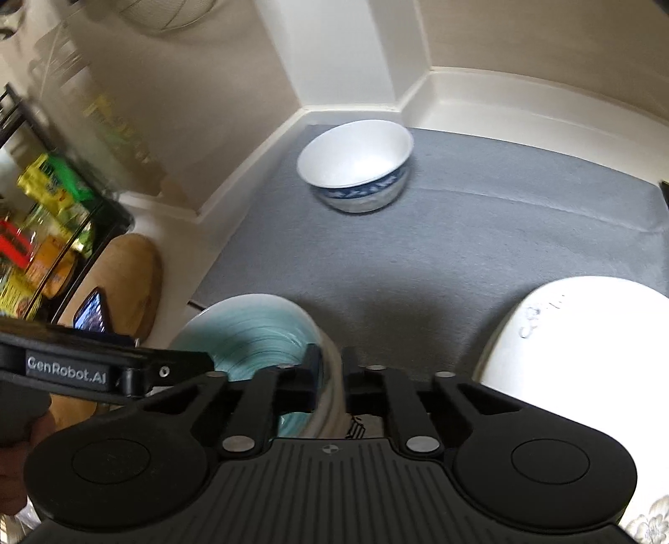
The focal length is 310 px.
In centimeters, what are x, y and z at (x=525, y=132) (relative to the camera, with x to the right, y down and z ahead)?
(25.6, -19.4, 31.7)

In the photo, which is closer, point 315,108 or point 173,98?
point 173,98

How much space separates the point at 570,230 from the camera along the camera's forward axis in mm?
229

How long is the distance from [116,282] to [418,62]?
546 mm

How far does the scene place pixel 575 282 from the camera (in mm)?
165

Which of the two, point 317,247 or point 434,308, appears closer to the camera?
point 434,308

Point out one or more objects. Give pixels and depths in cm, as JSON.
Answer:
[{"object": "teal bowl", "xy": [251, 334], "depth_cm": 17.7}, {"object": "glossy white plate", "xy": [586, 355], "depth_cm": 16.6}]

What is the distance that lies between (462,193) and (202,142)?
28.7cm

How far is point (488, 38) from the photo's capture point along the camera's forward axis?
0.291 m

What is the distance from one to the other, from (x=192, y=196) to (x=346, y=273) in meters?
0.195

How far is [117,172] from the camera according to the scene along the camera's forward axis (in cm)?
38.1

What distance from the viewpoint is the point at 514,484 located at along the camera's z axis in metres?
0.039

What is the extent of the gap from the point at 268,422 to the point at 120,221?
1.927 feet

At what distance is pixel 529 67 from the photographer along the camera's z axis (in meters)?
0.292

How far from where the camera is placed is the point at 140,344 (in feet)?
1.043

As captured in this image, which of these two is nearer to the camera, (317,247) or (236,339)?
(236,339)

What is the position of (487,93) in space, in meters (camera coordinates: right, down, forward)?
(0.230, -0.276, 0.357)

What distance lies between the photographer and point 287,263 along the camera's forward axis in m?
0.311
